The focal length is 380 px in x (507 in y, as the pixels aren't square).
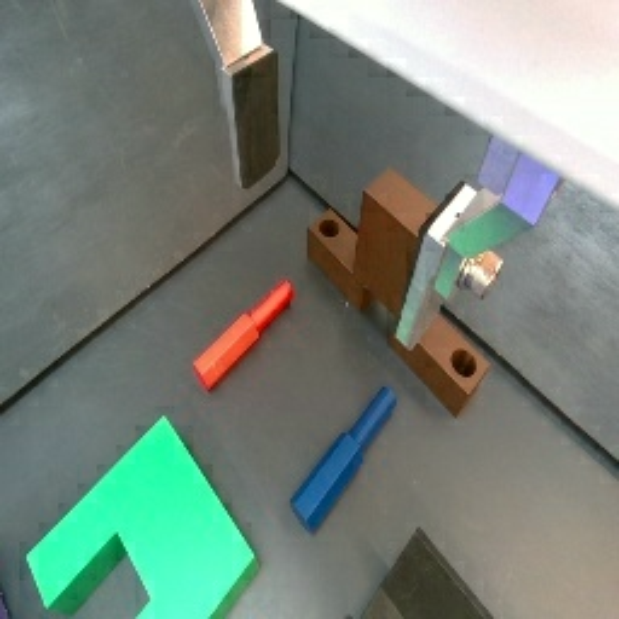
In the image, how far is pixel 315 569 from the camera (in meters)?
0.253

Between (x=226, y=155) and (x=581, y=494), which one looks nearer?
(x=581, y=494)

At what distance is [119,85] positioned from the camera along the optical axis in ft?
1.088

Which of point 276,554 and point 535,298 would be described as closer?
point 276,554

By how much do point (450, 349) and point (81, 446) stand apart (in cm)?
29.4

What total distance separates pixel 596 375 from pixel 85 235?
42.3 centimetres

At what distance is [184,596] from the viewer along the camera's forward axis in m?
0.220

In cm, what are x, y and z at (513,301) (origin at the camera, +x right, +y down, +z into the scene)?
(17.9, -0.7, 31.7)

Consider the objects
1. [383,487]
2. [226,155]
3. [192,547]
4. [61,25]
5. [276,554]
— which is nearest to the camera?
[192,547]

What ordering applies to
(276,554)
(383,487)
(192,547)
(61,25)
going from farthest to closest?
1. (61,25)
2. (383,487)
3. (276,554)
4. (192,547)

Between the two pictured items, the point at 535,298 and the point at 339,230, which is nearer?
the point at 535,298

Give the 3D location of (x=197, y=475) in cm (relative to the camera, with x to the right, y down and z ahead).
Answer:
(-7.0, 8.2, 25.2)

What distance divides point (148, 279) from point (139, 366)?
0.066m

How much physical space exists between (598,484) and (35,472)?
42.1 cm

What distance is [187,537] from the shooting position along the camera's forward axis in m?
0.234

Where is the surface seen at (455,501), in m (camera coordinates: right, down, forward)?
(0.112, 0.103, 0.273)

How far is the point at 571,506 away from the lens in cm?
27.2

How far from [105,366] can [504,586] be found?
12.94 inches

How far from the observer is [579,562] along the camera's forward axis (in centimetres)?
25.5

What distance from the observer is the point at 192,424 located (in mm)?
300

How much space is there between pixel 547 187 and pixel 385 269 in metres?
0.209

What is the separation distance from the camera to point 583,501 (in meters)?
0.273

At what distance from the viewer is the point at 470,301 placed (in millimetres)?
336
